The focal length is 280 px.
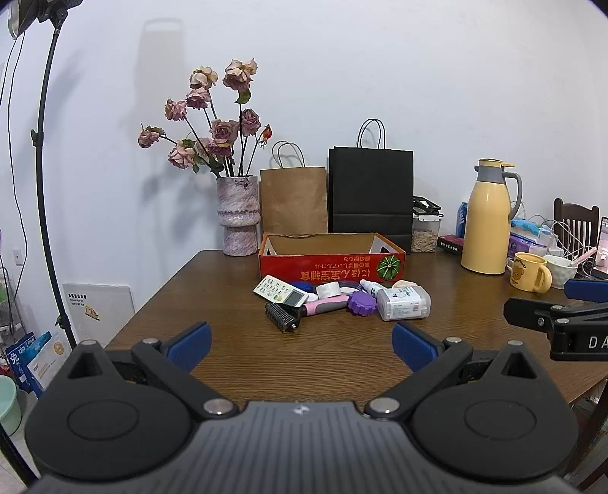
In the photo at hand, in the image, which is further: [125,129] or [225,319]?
[125,129]

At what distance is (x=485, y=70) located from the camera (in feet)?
2.61

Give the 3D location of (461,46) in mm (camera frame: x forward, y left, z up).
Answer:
(768, -635, 831)

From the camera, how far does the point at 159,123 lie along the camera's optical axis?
835mm

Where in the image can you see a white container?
(403, 303)

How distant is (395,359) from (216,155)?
706 mm

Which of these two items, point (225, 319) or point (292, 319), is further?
point (225, 319)

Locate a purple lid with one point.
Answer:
(361, 303)

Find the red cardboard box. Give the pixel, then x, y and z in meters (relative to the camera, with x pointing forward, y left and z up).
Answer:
(332, 268), at (0.619, -0.066, -0.032)

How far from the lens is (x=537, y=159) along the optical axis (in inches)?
35.43

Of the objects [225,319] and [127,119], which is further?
[127,119]

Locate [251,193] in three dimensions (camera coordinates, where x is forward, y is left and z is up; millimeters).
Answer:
(817, 152, 180)

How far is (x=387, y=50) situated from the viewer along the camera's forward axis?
78.8 cm

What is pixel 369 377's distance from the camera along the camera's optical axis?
0.33 meters

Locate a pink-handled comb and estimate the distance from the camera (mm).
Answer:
[304,310], 481 mm

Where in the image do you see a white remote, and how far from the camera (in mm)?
[281,291], 542 mm

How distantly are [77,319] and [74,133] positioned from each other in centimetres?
85.2

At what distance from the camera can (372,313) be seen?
1.604 feet

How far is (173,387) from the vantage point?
64 mm

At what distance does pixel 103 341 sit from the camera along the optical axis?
1.05 metres

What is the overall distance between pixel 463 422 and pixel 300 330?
407 millimetres

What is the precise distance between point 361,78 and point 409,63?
20.4 cm
